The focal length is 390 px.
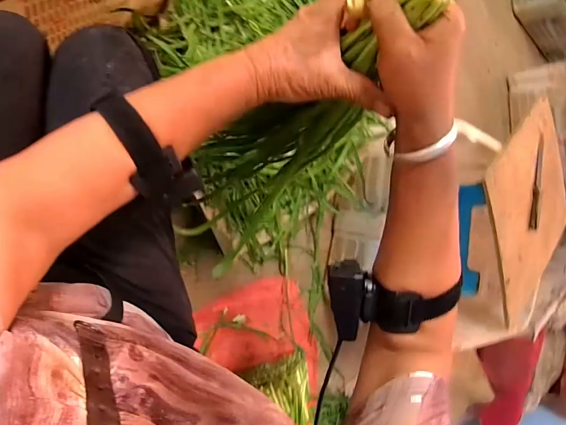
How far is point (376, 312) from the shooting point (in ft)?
1.06

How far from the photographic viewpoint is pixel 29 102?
318 mm

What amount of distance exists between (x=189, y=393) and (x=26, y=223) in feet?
0.47

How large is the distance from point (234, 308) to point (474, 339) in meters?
0.61

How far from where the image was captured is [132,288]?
1.198 ft

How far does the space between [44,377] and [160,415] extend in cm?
7.3

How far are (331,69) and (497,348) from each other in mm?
1452

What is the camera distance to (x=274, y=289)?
95.0 cm

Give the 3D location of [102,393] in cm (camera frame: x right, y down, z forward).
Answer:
(-9.2, 10.1, 17.9)

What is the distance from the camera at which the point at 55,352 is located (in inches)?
7.05

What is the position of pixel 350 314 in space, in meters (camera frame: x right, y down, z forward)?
(0.061, 0.088, 0.331)

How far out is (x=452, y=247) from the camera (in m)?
0.29

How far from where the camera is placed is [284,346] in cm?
97.3

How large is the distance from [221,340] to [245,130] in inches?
23.74

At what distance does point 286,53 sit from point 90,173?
0.523ft

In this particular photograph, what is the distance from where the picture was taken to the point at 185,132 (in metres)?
0.25

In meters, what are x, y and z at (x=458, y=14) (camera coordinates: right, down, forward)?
(0.125, -0.126, 0.219)

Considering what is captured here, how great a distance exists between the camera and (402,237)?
11.48 inches
